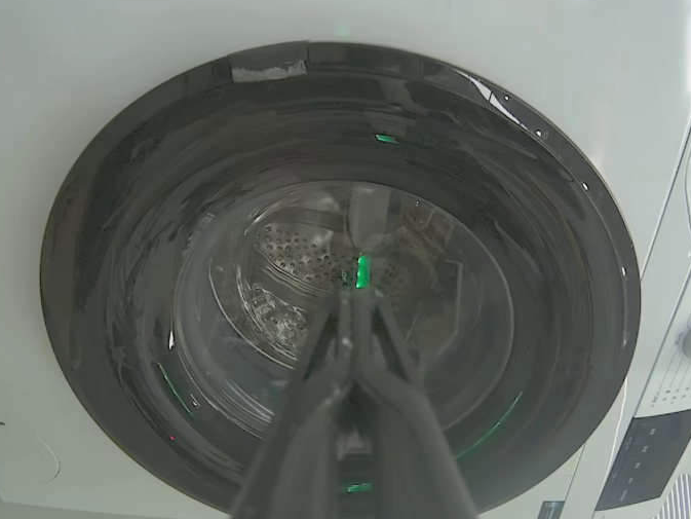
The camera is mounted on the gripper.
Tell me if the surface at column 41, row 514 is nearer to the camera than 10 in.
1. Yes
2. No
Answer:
2. No
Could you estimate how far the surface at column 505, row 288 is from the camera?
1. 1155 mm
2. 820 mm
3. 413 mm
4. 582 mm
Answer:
3. 413 mm
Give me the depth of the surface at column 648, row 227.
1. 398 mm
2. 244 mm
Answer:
1. 398 mm
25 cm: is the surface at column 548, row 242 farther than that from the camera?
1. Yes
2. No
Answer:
1. Yes
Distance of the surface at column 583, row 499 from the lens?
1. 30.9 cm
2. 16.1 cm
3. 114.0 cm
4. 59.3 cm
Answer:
4. 59.3 cm
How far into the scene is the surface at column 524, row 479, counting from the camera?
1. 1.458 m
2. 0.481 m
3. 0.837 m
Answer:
2. 0.481 m
